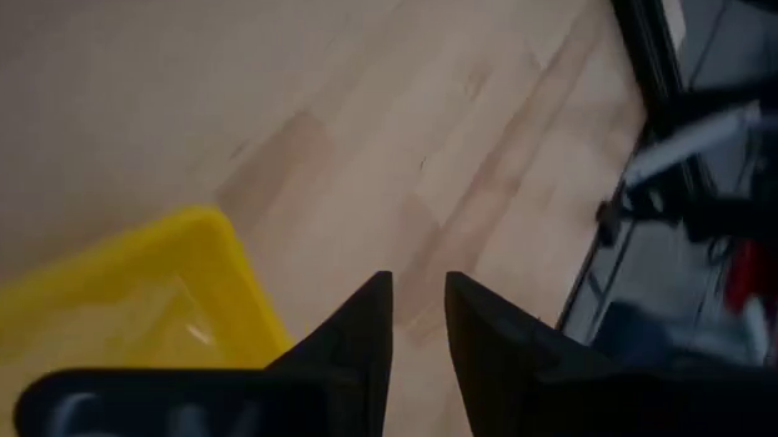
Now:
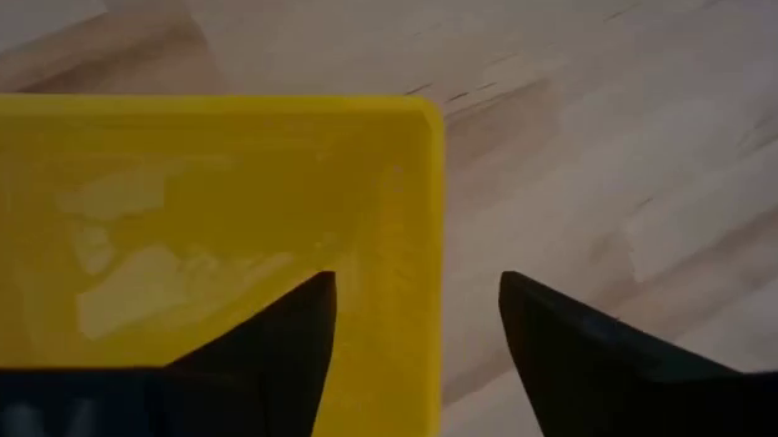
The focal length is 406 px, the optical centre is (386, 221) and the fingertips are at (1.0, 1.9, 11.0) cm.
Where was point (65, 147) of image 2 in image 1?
out of view
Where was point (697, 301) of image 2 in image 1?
[485, 217]
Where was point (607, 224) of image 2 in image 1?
[402, 193]
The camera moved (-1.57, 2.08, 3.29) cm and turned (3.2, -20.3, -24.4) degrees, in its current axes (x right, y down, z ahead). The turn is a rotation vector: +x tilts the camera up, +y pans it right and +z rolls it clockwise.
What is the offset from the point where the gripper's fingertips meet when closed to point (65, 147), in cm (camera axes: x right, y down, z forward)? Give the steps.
Match in image 1: out of view, so can't triangulate
Depth by eye ≈ 15.0 cm
Right of the camera = (x - centre x) × depth / focal length = (65 - 386) × 15.0 / 406 = -11.9 cm
Down from the camera = (y - centre y) × depth / focal length = (147 - 221) × 15.0 / 406 = -2.7 cm
Offset = (right, down, depth) - fingertips = (-11.9, -2.7, 15.0) - (1.0, 1.9, 11.0) = (-12.9, -4.6, 4.0) cm
Is that point where the fingertips would close? no
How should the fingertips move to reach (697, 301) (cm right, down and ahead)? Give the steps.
Match in image 1: (485, 217)
Lens distortion: small
Without the rotation = (485, 217) rotated by (-3.2, 20.3, 24.4) degrees = (641, 323)
Parallax in x = 641 - 697 = -56 px
Pixels from centre = 641 - 386 = 255 px
Depth = (focal length × move right - pixels from centre × move ahead) / parallax = (406 × (-1.57) - 255 × 3.29) / (-56) = (-637.42 - 838.95) / (-56) = -1476.37 / (-56) = 26.4 cm
Right of the camera ≈ 20.6 cm
Down from the camera ≈ 5.3 cm
Offset = (right, down, depth) - fingertips = (20.6, 5.3, 26.4) - (1.0, 1.9, 11.0) = (19.6, 3.4, 15.4) cm
Is that point where the fingertips would close? no
